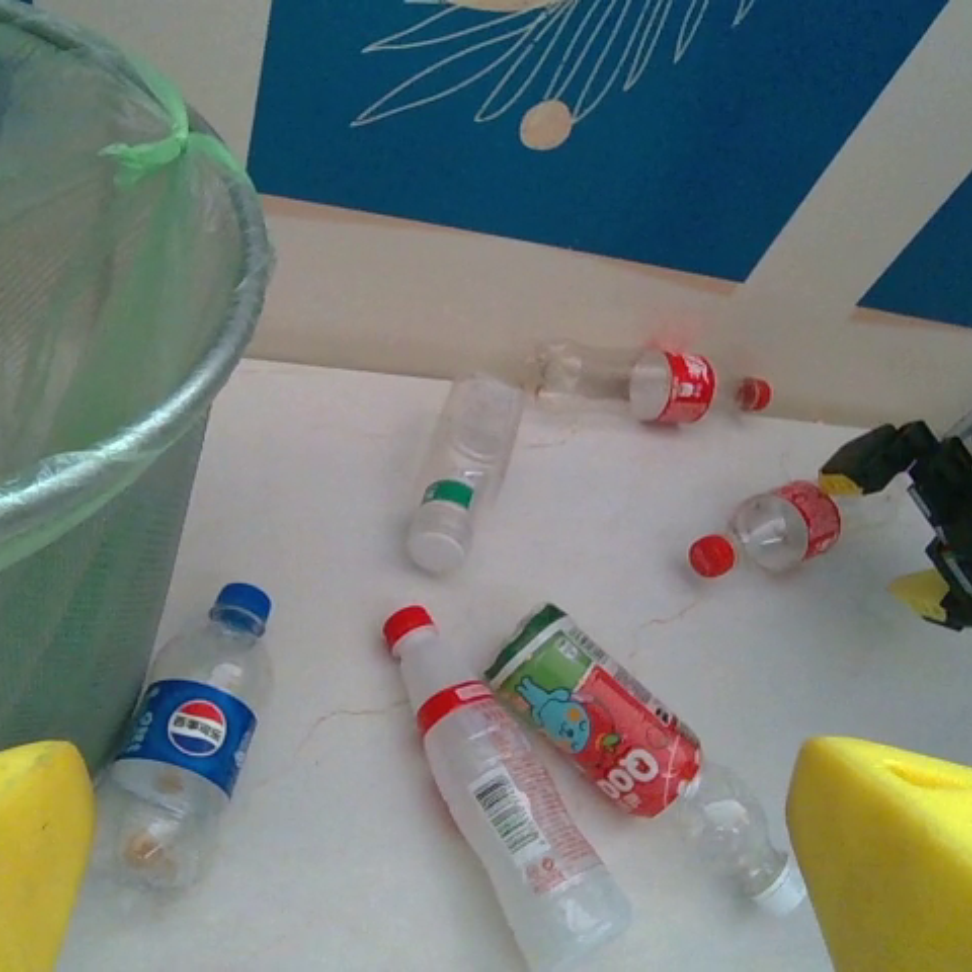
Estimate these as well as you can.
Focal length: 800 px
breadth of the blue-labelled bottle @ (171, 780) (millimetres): 55
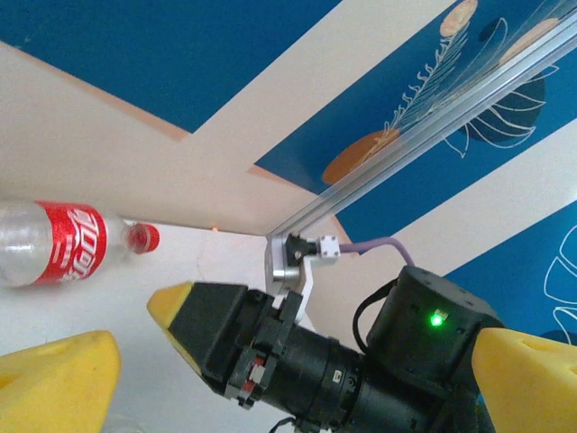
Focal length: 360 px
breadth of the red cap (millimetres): 29
